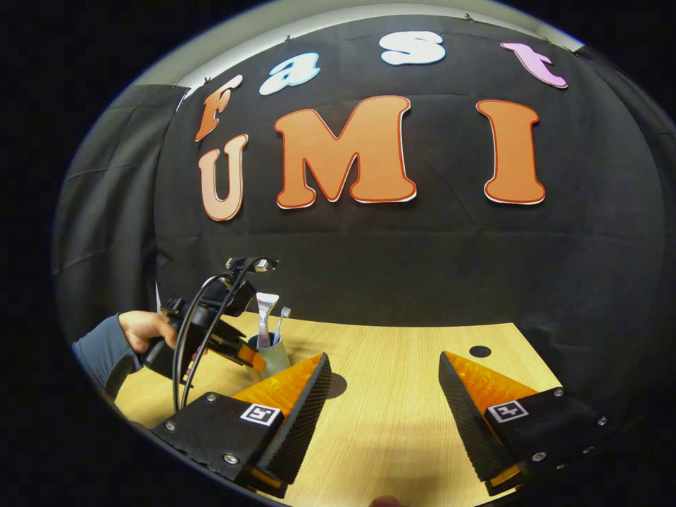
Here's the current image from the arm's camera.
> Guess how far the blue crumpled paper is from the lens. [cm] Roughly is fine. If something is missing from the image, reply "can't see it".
can't see it
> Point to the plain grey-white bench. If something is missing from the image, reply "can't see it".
can't see it
